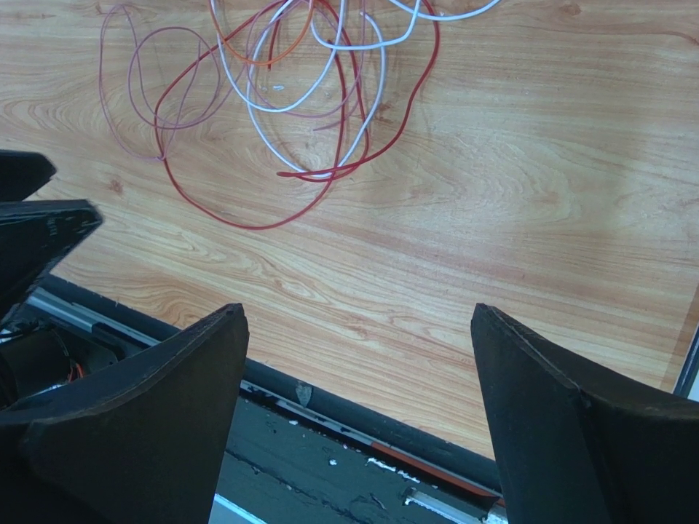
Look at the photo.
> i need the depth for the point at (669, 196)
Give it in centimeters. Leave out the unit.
21.8
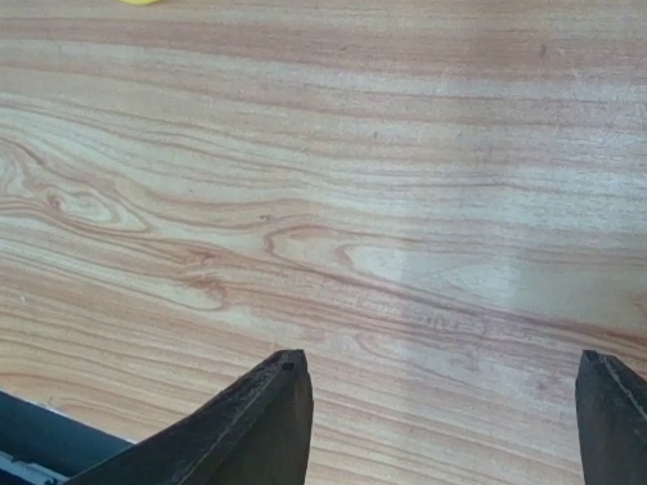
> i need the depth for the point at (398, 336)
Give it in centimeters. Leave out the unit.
20.3
